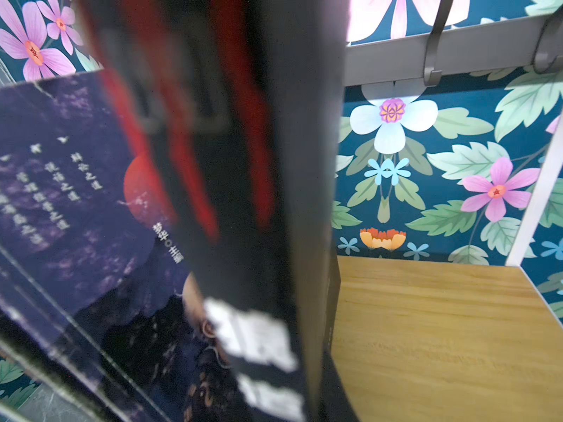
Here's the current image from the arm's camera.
The image puts pixel (32,56) at a depth of fourteen inches.
Pixel (6,338) appears at a camera distance of three inches.
Relative to pixel (117,367), pixel (480,55) is further back by three inches.
The z-distance from the camera to pixel (561,182) is ten inches.
The estimated depth of pixel (394,309) from the camera is eight inches.
Relative to the camera, pixel (175,306) sits at a depth of five inches.
